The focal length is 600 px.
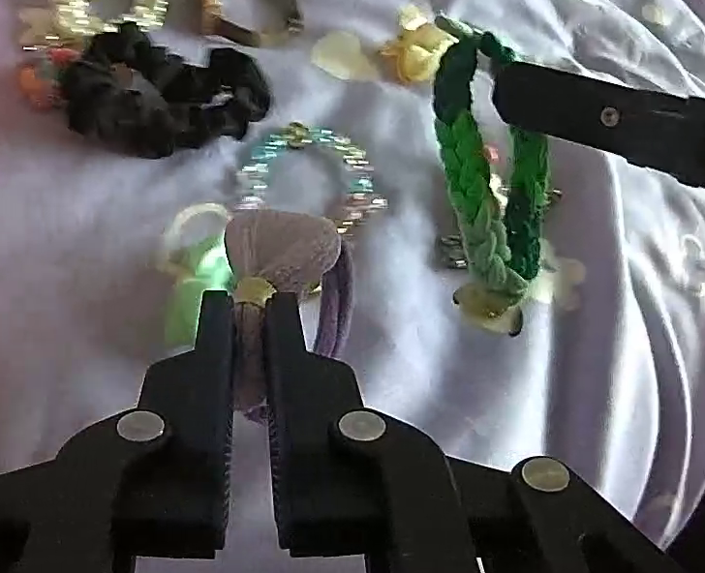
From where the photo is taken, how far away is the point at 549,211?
0.274m

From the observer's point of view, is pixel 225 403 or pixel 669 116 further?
pixel 669 116

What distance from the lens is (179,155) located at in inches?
9.02

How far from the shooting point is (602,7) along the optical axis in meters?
0.401

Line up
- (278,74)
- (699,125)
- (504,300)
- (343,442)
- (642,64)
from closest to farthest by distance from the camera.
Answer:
1. (343,442)
2. (699,125)
3. (504,300)
4. (278,74)
5. (642,64)

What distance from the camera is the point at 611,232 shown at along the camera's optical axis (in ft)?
0.830

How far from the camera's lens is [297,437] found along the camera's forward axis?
0.084 meters

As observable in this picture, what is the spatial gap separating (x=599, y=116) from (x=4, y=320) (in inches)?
7.33

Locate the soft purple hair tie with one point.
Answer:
[279,263]

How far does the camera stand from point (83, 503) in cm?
6.4

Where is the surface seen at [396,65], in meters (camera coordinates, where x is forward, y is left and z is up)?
(0.300, -0.025, 0.115)

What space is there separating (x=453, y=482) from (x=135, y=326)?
13.8 centimetres

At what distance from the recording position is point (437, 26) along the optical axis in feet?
0.987

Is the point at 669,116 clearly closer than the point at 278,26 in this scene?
Yes

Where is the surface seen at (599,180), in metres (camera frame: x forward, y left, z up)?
(0.273, -0.123, 0.046)

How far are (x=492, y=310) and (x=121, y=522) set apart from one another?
0.367ft

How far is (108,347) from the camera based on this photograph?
0.583 feet

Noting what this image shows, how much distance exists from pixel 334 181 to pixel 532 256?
0.111 m
